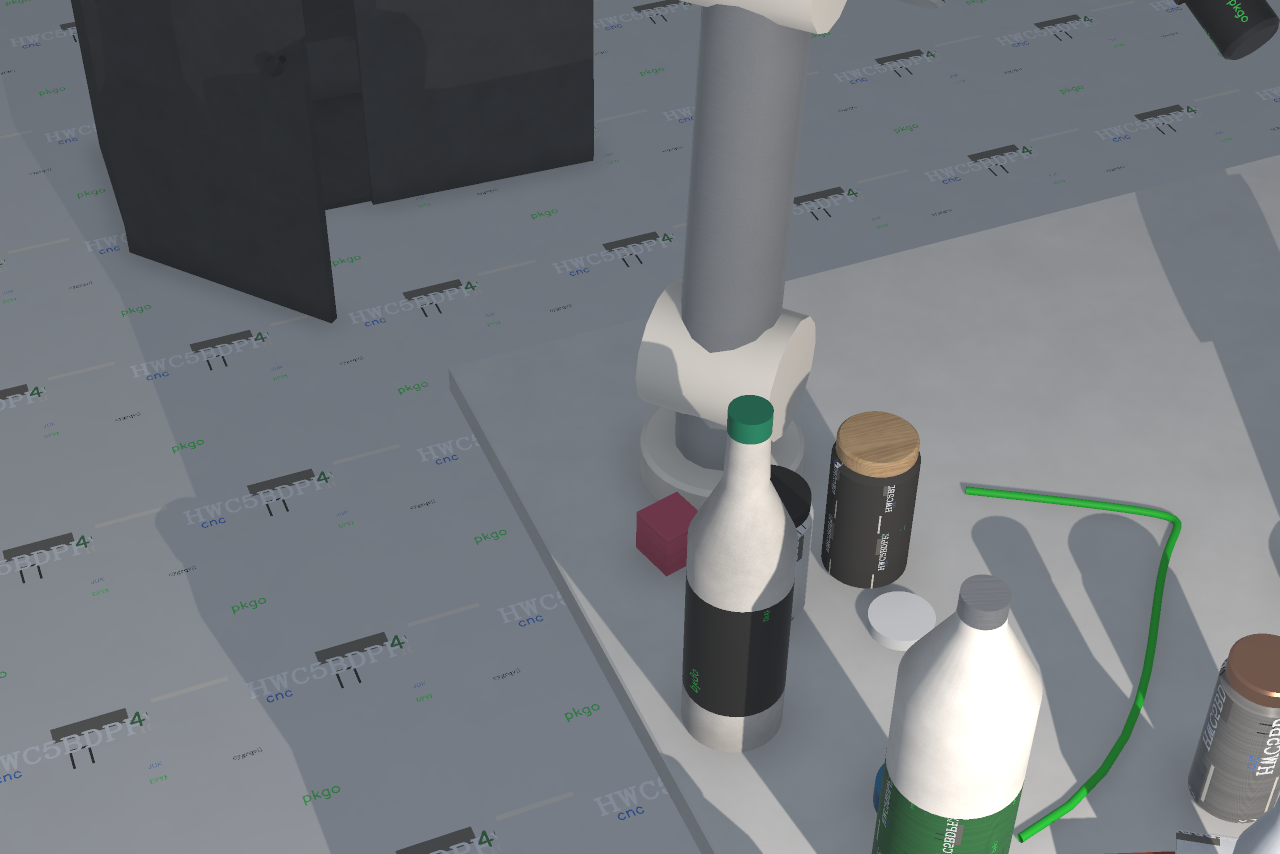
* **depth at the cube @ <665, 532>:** 1.60 m
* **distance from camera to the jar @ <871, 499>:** 1.54 m
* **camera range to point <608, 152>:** 3.23 m
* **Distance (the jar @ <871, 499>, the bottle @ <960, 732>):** 0.36 m
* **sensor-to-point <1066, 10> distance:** 3.58 m
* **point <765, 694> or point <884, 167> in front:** point <765, 694>
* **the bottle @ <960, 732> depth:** 1.20 m
